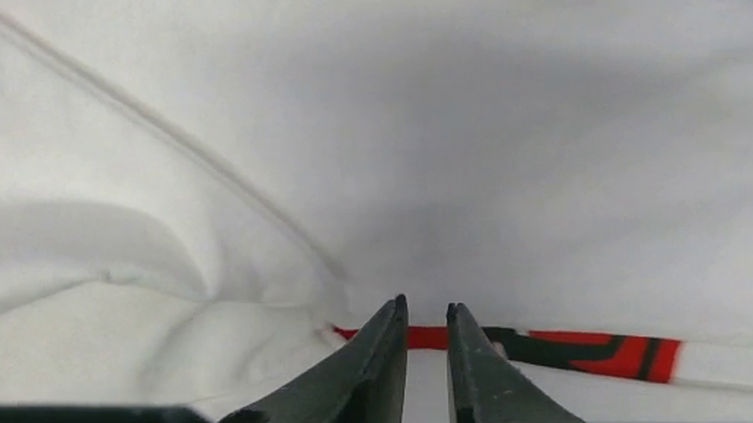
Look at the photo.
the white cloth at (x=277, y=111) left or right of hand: Left.
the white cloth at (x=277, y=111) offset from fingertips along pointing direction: 5 cm.
